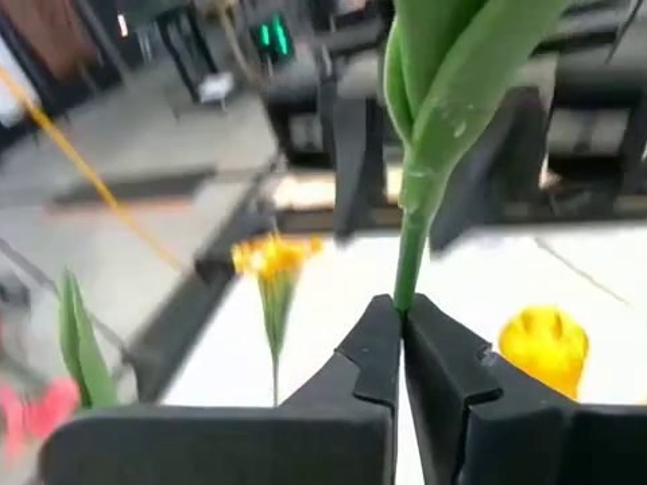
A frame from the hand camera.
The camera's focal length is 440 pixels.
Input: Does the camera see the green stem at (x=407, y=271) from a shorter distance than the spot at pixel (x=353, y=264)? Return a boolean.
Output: True
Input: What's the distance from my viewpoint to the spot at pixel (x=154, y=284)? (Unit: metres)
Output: The camera is 2.385 metres from the spot at pixel (x=154, y=284).
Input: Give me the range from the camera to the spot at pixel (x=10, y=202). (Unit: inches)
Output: Roughly 162.1 inches from the viewpoint.
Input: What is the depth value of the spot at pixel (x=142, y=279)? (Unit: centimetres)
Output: Roughly 247.3 centimetres.
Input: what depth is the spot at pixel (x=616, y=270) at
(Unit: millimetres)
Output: Roughly 475 millimetres from the viewpoint.
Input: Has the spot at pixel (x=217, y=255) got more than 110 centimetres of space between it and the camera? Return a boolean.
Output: False
